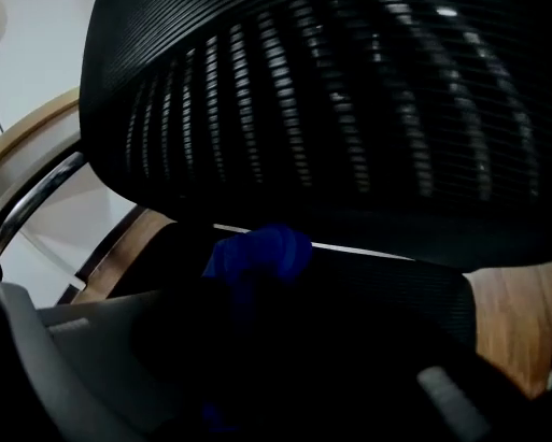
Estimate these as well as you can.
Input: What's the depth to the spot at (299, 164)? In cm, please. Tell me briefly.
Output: The spot at (299, 164) sits 9.6 centimetres from the camera.
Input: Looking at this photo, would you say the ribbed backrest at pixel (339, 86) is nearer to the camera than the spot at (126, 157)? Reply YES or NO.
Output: YES
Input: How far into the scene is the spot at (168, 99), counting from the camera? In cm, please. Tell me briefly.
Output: Measured from the camera, the spot at (168, 99) is 8.6 centimetres away.
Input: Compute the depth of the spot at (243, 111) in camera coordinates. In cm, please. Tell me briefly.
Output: The distance between the lens and the spot at (243, 111) is 8.2 centimetres.
